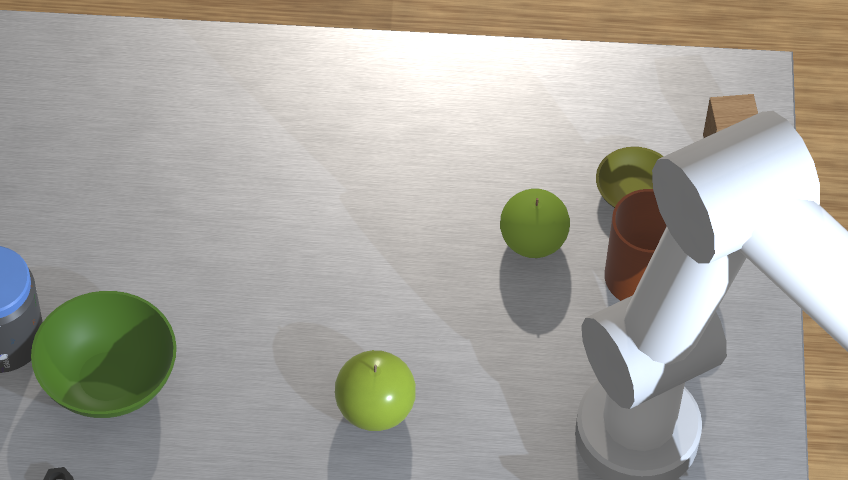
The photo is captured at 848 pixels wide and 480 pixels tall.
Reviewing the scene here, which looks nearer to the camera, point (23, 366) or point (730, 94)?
point (23, 366)

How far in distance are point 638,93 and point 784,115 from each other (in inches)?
6.07

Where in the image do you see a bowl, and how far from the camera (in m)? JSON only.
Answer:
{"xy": [104, 353], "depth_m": 2.486}

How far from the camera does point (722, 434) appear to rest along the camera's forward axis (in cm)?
245.3

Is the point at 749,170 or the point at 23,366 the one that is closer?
the point at 749,170

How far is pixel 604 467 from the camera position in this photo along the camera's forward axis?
2.400 meters

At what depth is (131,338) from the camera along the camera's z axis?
8.162 ft

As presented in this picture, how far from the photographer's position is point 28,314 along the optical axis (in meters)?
2.421

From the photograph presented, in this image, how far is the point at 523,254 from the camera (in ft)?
8.326

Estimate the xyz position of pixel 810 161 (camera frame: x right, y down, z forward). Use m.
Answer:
(0.300, -0.061, 1.977)

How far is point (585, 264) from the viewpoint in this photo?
2560mm

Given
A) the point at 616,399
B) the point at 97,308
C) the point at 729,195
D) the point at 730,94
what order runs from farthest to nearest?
the point at 730,94
the point at 97,308
the point at 616,399
the point at 729,195

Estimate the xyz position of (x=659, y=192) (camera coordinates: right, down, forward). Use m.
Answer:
(0.187, -0.038, 2.020)

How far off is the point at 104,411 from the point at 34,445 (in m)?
0.087

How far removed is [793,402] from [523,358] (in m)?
0.265

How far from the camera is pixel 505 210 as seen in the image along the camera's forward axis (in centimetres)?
253.6

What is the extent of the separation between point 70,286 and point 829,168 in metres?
1.450

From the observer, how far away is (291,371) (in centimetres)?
248.4
